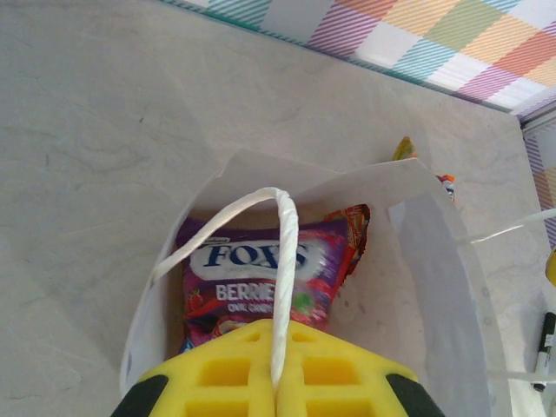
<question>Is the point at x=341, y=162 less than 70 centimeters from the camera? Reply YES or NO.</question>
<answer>YES</answer>
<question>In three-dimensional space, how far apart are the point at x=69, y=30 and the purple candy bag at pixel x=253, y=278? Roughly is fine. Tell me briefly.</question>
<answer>Around 40 centimeters, point to point.</answer>
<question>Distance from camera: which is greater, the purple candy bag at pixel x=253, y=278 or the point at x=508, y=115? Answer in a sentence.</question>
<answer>The point at x=508, y=115 lies farther out.</answer>
